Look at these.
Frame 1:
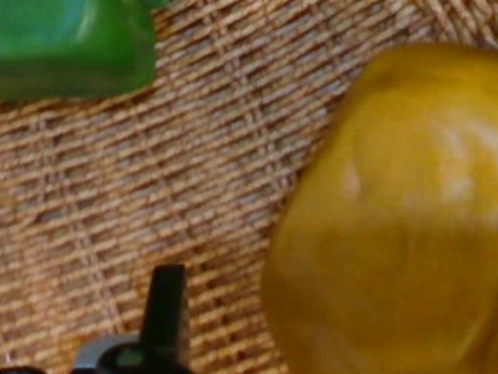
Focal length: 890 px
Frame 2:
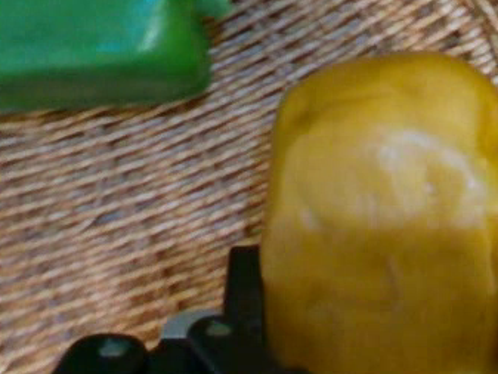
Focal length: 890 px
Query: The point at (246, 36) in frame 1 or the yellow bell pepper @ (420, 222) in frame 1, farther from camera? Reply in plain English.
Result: That would be the point at (246, 36) in frame 1.
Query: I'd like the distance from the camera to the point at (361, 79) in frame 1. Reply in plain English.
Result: I'd estimate 0.204 m.
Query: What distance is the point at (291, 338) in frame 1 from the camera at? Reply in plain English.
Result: Estimated at 0.204 m.
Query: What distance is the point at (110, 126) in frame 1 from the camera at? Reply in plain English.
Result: Estimated at 0.253 m.
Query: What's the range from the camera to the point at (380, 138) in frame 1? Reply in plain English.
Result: 0.190 m.
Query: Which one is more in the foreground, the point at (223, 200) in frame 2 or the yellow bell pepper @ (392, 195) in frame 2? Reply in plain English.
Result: That would be the yellow bell pepper @ (392, 195) in frame 2.
